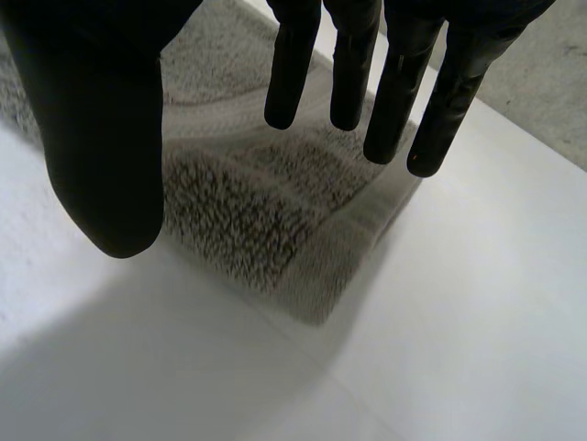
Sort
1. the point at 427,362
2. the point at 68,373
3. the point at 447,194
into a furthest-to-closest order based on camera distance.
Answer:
the point at 447,194, the point at 427,362, the point at 68,373

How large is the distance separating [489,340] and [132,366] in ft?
0.79

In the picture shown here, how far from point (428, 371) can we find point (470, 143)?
10.76 inches

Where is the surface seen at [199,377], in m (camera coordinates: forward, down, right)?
(0.186, 0.082, -0.047)

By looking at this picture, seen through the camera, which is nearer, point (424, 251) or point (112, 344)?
point (112, 344)

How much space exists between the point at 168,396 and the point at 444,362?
0.17m

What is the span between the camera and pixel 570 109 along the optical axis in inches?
19.32

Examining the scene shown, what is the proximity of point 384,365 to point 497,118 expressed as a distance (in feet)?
1.40

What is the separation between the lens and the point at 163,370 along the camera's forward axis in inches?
7.15

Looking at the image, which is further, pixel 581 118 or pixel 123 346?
pixel 581 118

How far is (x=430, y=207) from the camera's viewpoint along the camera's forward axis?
31.5cm

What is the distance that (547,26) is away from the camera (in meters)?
0.47

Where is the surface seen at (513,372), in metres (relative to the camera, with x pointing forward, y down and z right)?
(0.254, 0.110, 0.158)

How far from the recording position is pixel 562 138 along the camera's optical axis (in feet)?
1.67

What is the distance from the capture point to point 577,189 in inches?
17.33

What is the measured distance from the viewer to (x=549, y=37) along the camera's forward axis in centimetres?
46.9

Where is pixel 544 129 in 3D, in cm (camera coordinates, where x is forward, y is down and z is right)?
(51.5, -12.7, 36.5)

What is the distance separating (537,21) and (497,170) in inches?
9.70

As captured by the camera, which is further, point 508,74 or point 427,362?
point 508,74

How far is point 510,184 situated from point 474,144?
5.9 cm

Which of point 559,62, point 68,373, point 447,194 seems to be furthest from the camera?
point 559,62

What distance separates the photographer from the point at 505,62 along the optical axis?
0.51 m

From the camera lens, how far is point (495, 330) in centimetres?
26.8
